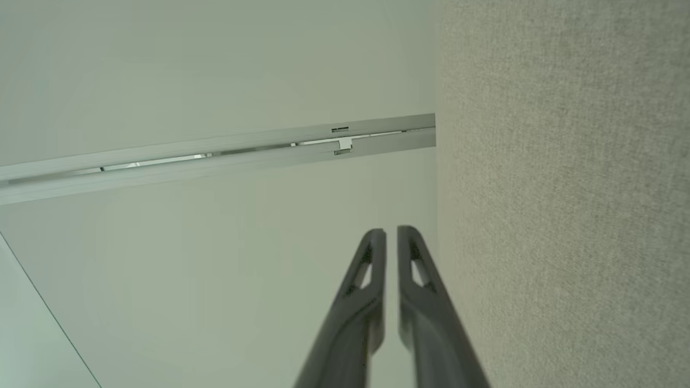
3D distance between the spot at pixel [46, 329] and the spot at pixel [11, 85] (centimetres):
50.2
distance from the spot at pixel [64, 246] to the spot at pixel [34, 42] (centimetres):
36.2
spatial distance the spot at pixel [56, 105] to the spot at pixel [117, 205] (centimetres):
18.9
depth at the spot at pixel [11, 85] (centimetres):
63.1
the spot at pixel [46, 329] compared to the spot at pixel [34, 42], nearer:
spot at pixel [34, 42]
